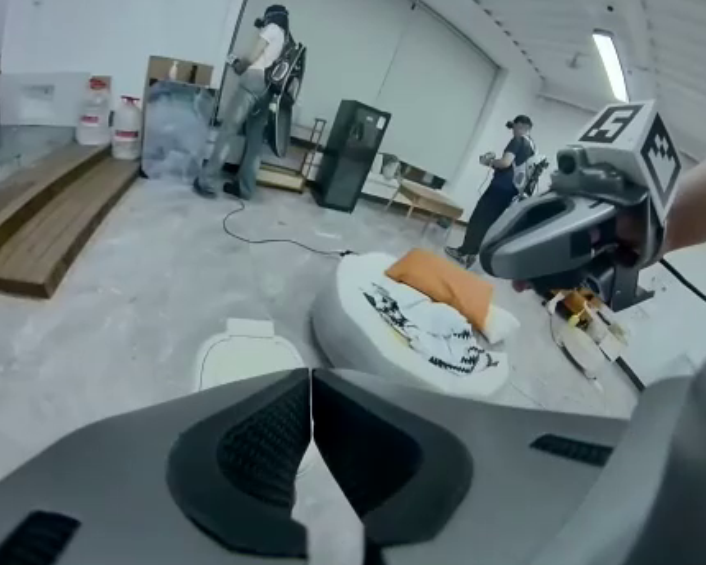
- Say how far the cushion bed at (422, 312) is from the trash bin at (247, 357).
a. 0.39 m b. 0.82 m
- b. 0.82 m
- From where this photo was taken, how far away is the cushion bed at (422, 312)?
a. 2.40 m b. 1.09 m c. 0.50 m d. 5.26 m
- b. 1.09 m
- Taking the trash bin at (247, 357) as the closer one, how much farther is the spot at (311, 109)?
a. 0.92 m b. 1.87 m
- b. 1.87 m
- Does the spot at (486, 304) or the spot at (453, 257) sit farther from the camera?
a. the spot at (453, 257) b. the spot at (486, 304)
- a. the spot at (453, 257)
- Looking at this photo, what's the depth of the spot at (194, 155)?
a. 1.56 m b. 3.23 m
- a. 1.56 m
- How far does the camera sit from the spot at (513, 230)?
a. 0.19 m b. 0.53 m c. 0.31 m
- a. 0.19 m
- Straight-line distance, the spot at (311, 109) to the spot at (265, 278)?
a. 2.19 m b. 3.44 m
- a. 2.19 m
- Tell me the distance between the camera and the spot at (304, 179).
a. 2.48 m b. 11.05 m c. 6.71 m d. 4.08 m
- a. 2.48 m
